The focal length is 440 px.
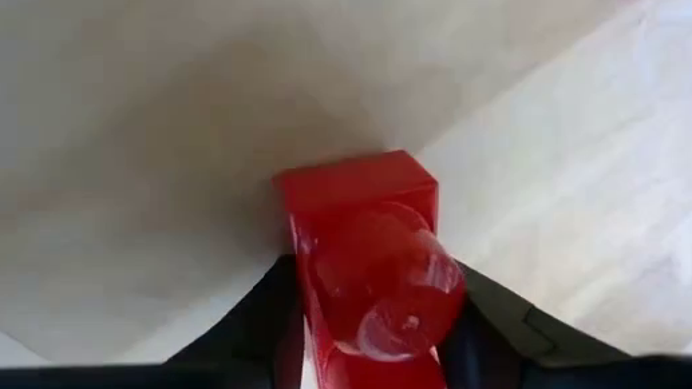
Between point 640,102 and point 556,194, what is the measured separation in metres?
0.035

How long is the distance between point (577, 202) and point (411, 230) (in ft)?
0.281

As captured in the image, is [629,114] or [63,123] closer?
[63,123]

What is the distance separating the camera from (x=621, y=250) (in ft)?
0.521

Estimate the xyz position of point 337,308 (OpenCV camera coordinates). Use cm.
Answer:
(-0.1, 1.9, 7.3)

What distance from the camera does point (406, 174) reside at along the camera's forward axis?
91 millimetres

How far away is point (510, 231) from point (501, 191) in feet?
0.052

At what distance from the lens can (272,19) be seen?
8.2 centimetres

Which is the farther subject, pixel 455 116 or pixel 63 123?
pixel 455 116

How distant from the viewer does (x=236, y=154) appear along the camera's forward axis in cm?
9.1

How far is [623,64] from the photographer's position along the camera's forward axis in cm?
12.1

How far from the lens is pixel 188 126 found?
85 mm

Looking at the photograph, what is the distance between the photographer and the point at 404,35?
0.308 feet

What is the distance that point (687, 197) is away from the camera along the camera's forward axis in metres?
0.160

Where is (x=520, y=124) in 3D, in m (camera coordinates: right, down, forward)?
(0.045, -0.018, 0.117)

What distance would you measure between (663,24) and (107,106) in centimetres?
13.8

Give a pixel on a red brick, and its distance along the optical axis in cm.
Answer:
(370, 269), 7.2 cm

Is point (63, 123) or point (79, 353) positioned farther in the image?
point (79, 353)
